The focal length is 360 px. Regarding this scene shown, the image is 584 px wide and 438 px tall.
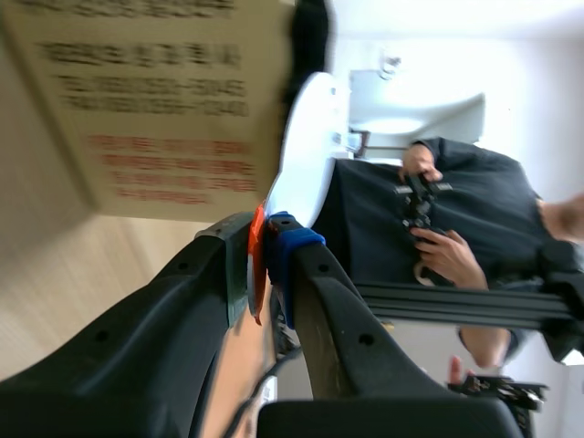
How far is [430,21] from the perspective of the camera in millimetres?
2186

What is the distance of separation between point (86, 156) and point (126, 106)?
0.038 metres

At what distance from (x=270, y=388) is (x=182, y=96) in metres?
0.646

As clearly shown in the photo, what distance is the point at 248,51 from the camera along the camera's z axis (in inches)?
4.73

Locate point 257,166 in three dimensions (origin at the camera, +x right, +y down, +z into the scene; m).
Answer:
(-0.017, -0.021, 0.152)

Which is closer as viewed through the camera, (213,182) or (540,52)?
(213,182)

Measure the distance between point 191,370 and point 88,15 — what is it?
0.389 ft

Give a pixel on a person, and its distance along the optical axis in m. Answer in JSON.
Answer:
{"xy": [437, 247], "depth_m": 0.818}

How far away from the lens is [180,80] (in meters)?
0.130

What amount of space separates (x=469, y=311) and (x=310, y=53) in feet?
2.601

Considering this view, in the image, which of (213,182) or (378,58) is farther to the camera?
(378,58)

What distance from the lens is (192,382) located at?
0.080 m

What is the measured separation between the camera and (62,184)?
160 mm

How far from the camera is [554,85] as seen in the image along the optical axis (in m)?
2.298

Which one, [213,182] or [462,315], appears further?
[462,315]

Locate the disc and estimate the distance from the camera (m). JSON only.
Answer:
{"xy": [307, 151], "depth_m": 0.144}

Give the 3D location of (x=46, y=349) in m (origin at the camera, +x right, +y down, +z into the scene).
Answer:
(-0.111, 0.059, 0.156)

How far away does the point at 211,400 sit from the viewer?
380mm

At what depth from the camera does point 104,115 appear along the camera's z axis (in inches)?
5.65
